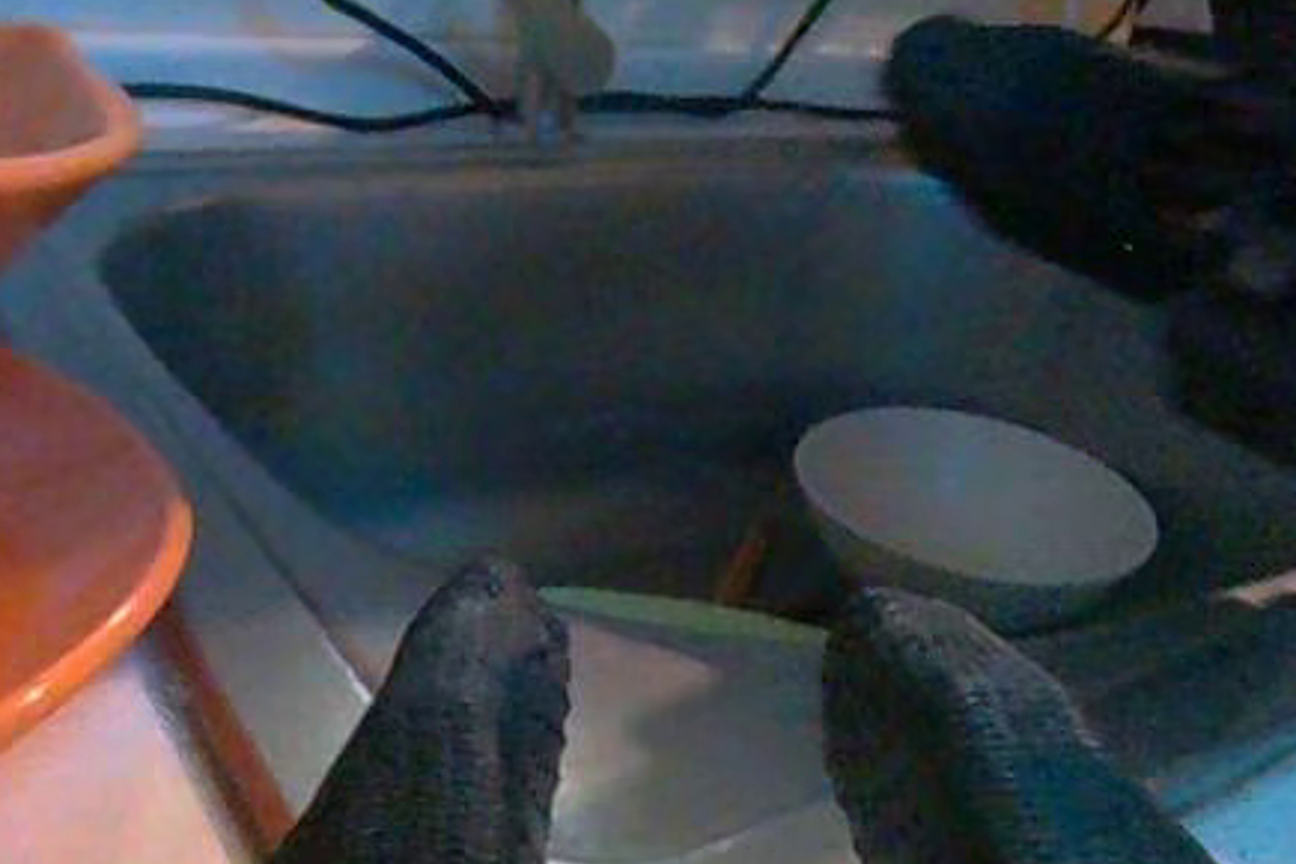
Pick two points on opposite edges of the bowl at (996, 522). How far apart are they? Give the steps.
True size: about 15.7 cm
Edges: (798, 453), (1133, 570)
Size in pixels = sqrt((1133 - 798)^2 + (570 - 453)^2) = 355 px
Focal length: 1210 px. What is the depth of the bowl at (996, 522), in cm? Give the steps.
Distance from the camera = focal length * true size / size in pixels = 1210 * 15.7 / 355 = 53.5 cm
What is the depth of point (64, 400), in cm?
20.4
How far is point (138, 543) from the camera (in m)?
0.161
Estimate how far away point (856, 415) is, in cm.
60.7
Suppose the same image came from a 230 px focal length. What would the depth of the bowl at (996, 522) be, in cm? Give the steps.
Distance from the camera = focal length * true size / size in pixels = 230 * 15.7 / 355 = 10.2 cm
